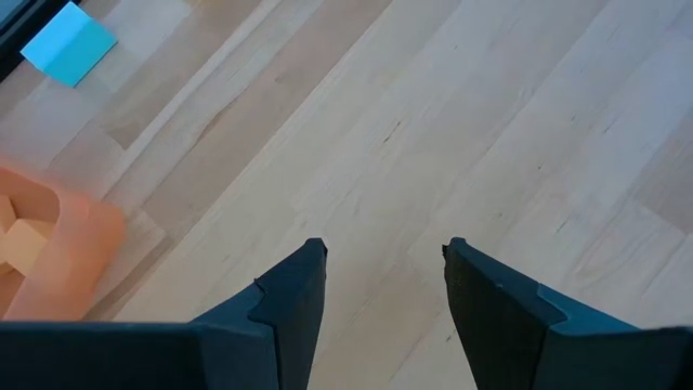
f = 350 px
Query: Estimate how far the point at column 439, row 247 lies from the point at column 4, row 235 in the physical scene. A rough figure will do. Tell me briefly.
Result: Close to 32 centimetres.
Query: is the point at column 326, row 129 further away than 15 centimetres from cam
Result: yes
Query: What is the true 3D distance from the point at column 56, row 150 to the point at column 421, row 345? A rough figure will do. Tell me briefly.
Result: Roughly 35 centimetres in a straight line.
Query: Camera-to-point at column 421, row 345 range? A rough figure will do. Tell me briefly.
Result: 25 centimetres or so.
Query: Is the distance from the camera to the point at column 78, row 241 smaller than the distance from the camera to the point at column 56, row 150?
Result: yes
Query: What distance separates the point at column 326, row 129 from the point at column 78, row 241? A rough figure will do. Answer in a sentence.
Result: That's roughly 19 centimetres.
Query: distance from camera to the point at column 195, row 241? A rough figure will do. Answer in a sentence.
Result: I'd say 28 centimetres.
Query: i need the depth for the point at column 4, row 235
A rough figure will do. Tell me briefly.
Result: 26 centimetres or so.
